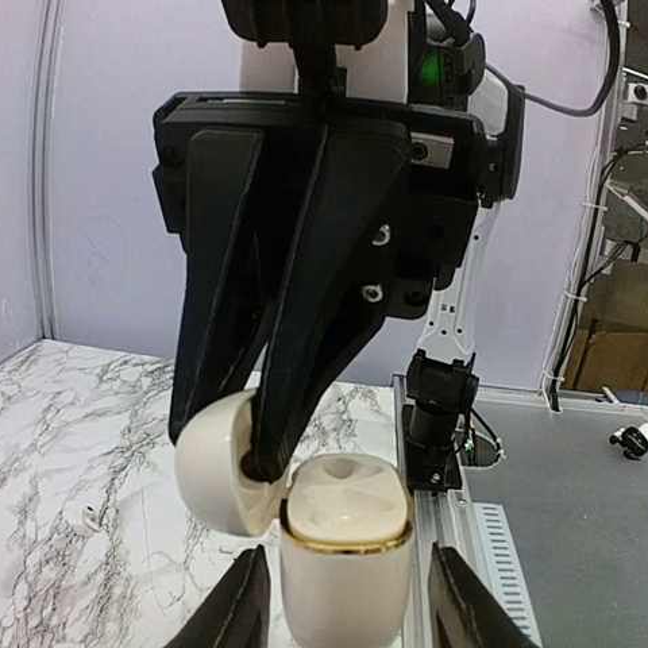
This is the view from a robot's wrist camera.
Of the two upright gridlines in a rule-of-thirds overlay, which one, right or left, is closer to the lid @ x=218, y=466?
left
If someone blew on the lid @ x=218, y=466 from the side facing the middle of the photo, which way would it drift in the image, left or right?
left
